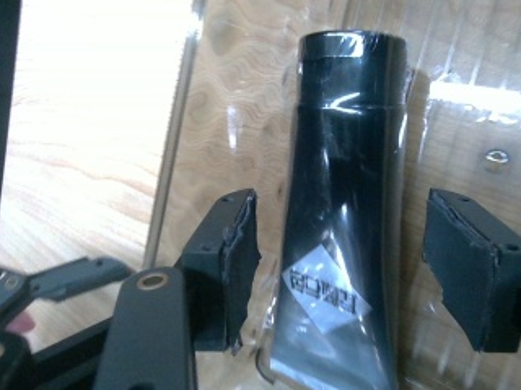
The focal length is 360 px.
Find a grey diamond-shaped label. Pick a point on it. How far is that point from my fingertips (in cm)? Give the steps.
Where the fingertips would meet: at (338, 215), depth ≈ 11.2 cm
Grey diamond-shaped label: at (316, 280), depth ≈ 13.2 cm
Ahead = object depth − fingertip depth = 13.2 − 11.2 = 2.0 cm
Right of the fingertips ≈ -0.6 cm
Down from the fingertips ≈ 2.5 cm
Straight-line distance = √(ahead² + right² + down²) = √(2.0² + (-0.6)² + 2.5²) = 3.3 cm
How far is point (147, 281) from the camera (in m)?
0.07
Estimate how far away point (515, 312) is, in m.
0.07
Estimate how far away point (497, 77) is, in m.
0.12
